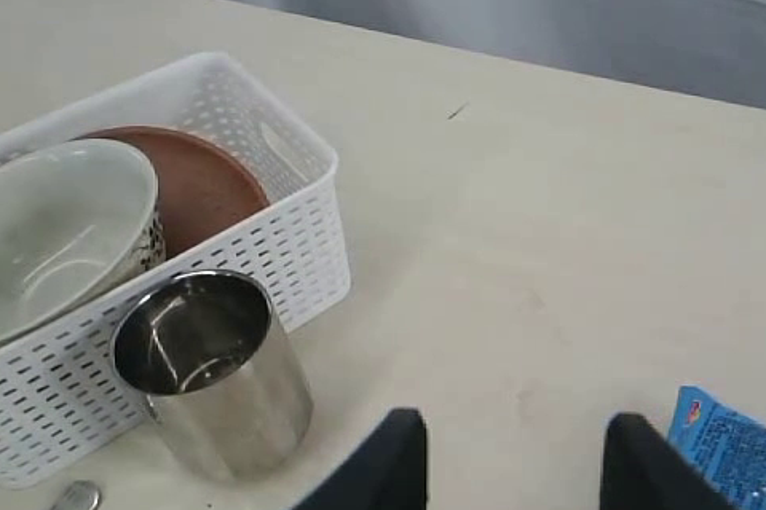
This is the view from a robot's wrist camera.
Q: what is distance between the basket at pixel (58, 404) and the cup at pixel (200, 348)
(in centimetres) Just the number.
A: 6.4
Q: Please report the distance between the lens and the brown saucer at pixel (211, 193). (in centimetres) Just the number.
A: 44.0
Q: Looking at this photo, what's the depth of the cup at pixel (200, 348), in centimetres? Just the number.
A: 35.2
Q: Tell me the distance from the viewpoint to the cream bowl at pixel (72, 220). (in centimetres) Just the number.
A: 41.1
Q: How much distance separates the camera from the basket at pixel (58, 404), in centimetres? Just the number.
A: 34.7
